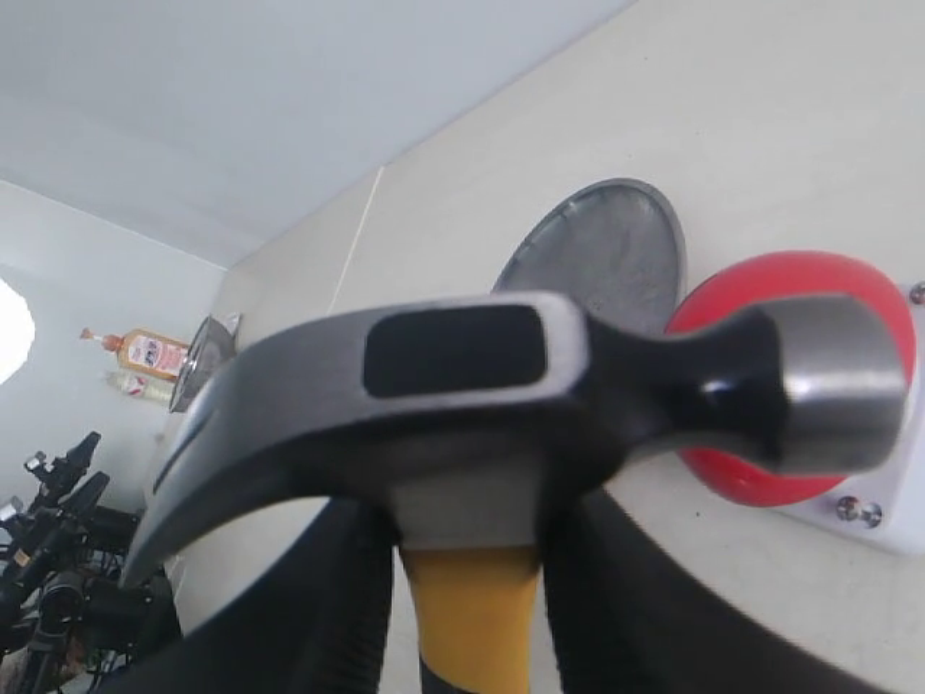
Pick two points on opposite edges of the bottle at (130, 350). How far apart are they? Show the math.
Real size ≈ 8.7 cm
Endpoints: (126, 367), (137, 329)
Size in pixels = sqrt((137 - 126)^2 + (367 - 329)^2) = 40 px
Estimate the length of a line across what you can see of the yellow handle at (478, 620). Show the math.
Real size ≈ 1.6 cm
Endpoints: (418, 620), (529, 620)
Size in pixels = 529 - 418 = 111 px
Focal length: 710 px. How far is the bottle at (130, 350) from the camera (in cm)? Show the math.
Depth = focal length * real size / size in pixels = 710 * 8.7 / 40 = 154.4 cm
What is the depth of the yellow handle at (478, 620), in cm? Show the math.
Depth = focal length * real size / size in pixels = 710 * 1.6 / 111 = 10.2 cm
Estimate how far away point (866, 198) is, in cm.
29.9
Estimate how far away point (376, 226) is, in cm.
93.6
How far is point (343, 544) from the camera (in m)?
0.089
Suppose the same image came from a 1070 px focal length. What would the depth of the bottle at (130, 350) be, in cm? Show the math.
Depth = focal length * real size / size in pixels = 1070 * 8.7 / 40 = 232.7 cm
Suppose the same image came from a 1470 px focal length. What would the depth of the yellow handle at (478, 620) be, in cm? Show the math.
Depth = focal length * real size / size in pixels = 1470 * 1.6 / 111 = 21.2 cm
